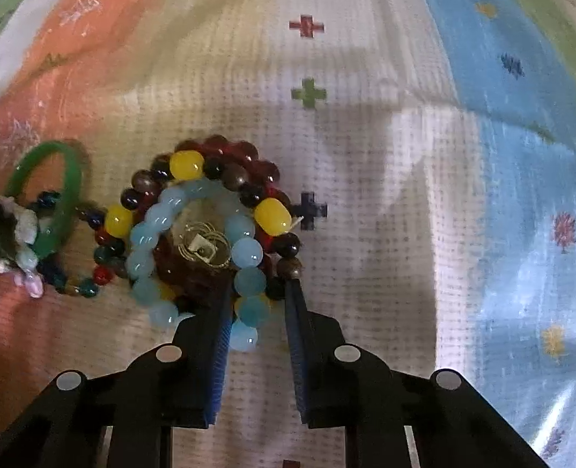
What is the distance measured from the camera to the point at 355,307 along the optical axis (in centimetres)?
12.7

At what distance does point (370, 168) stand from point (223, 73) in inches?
3.48

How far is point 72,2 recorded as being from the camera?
0.628ft

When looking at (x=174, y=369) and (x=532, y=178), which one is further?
(x=532, y=178)

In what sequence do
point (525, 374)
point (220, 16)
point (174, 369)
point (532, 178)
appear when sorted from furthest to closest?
point (220, 16) > point (532, 178) > point (525, 374) > point (174, 369)

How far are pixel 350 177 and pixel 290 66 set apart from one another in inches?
2.70

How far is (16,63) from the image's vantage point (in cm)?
17.5

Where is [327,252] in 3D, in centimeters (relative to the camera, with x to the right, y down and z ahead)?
(1.6, 0.7, 13.3)

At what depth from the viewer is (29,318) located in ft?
0.424

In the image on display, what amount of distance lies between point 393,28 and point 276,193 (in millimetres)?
134

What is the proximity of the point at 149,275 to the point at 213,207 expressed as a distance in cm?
4.0

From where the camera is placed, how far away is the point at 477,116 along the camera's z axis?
5.55 inches

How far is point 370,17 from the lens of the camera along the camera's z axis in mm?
167

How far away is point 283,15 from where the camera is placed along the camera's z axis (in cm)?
16.8

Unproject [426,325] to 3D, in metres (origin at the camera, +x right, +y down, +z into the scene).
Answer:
(0.056, 0.037, 0.122)

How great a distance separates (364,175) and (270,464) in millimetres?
129

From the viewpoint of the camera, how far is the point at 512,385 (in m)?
0.115

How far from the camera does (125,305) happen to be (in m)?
0.131

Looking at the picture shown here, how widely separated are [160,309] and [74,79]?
6.34 inches

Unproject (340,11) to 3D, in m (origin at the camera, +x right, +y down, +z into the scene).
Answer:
(0.035, -0.136, 0.169)

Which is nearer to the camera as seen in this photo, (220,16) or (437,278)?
(437,278)

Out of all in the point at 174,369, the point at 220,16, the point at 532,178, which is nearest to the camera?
the point at 174,369

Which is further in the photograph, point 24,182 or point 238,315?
point 24,182
